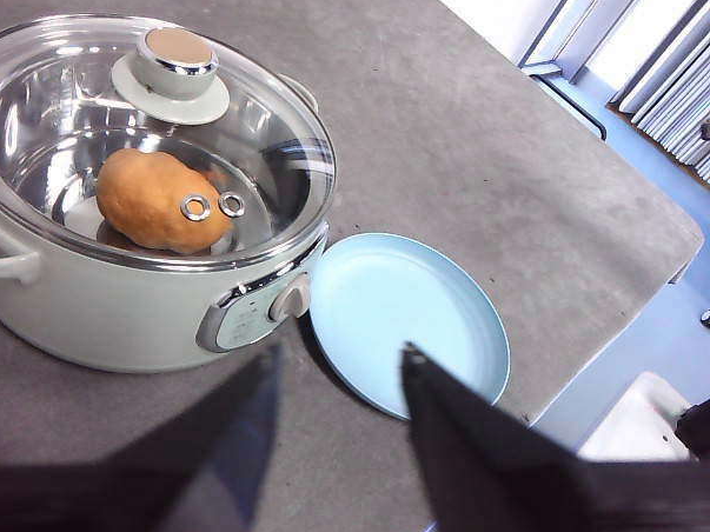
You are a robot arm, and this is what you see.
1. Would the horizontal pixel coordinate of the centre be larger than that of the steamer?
yes
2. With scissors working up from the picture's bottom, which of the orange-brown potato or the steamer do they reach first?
the steamer
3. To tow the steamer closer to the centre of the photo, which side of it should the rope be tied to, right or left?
right
